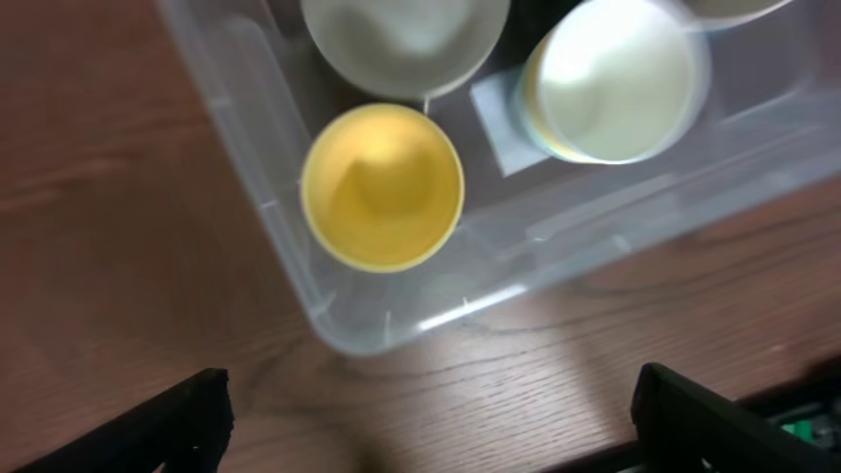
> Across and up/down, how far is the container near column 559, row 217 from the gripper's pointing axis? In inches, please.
Move the gripper 4.2 inches right and 2.4 inches down.
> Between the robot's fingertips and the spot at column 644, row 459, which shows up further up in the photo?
The robot's fingertips are further up in the photo.
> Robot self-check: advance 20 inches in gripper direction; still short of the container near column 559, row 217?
no
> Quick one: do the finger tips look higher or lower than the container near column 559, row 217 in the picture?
The finger tips are lower in the picture.
